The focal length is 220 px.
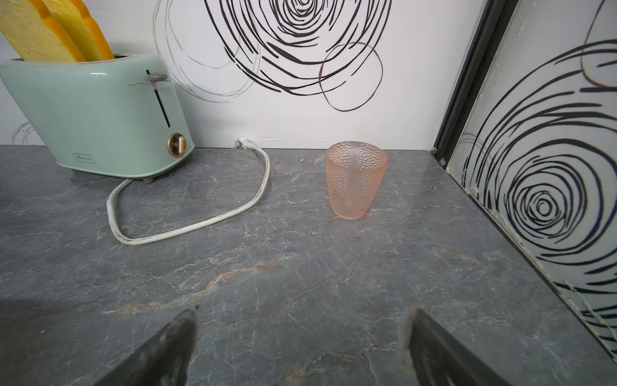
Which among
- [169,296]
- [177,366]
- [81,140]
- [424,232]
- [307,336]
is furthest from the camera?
[81,140]

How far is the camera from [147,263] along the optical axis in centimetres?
24.4

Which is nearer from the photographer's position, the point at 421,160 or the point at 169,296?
the point at 169,296

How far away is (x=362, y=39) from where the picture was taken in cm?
39.5

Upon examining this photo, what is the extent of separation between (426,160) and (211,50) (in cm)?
46.0

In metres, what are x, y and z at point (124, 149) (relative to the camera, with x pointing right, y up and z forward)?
(-0.264, 0.059, 0.321)

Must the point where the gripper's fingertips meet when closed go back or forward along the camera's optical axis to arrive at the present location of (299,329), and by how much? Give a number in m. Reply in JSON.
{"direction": "forward", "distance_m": 0.096}

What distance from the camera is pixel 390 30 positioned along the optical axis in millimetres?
386

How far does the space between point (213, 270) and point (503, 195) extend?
1.435 feet

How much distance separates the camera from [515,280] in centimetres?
22.4

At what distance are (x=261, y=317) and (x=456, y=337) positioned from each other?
171 mm

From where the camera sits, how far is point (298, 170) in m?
0.396

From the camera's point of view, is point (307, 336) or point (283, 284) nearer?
point (307, 336)

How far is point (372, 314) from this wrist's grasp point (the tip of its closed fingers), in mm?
135

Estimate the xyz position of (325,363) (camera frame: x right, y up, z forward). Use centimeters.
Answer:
(1.9, -12.7, 17.2)

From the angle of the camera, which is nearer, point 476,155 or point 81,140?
point 81,140

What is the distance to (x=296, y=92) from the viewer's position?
44.5 centimetres

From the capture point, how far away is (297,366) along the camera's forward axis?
0.170 metres

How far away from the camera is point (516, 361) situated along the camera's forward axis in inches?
6.75

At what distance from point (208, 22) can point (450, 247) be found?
1.675 feet

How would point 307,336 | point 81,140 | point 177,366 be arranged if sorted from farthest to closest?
point 81,140
point 307,336
point 177,366

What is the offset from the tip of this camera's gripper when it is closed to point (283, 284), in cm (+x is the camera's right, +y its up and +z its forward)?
(-1.9, -3.9, 12.9)

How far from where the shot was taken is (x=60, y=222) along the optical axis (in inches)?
11.58

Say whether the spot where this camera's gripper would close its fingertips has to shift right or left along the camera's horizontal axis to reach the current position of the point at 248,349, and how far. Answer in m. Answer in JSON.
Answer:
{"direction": "left", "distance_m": 0.045}

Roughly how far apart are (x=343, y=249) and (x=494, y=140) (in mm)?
330

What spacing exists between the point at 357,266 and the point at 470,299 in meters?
0.108

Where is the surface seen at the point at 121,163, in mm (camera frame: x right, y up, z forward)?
(-280, 41, 335)
